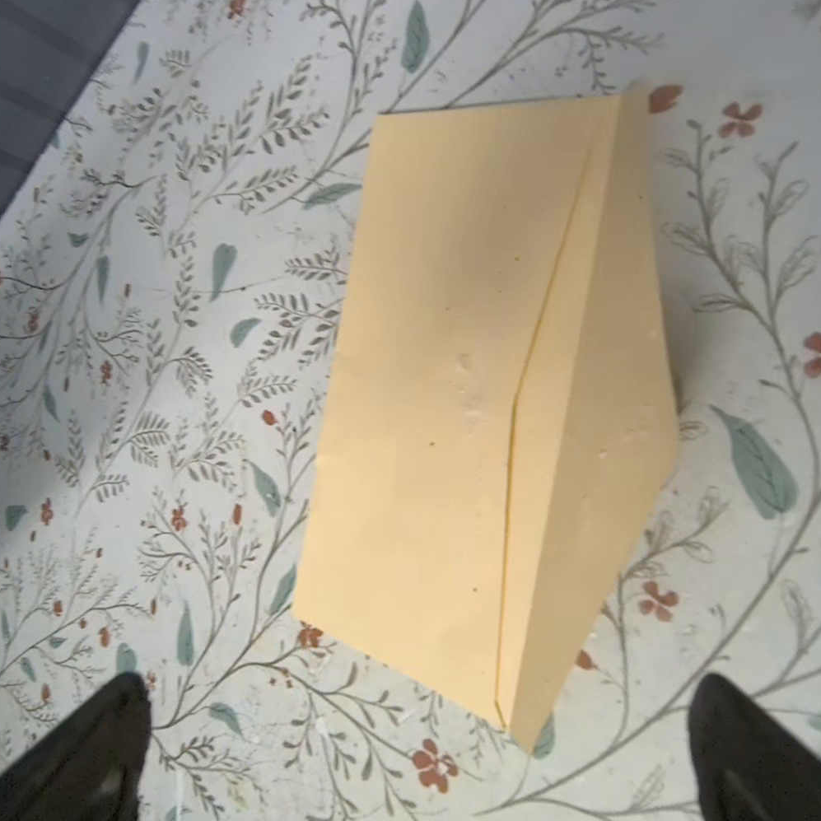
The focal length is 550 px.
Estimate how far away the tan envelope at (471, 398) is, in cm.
22.7
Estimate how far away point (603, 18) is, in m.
0.20
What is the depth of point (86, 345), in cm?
37.2
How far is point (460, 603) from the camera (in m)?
0.22
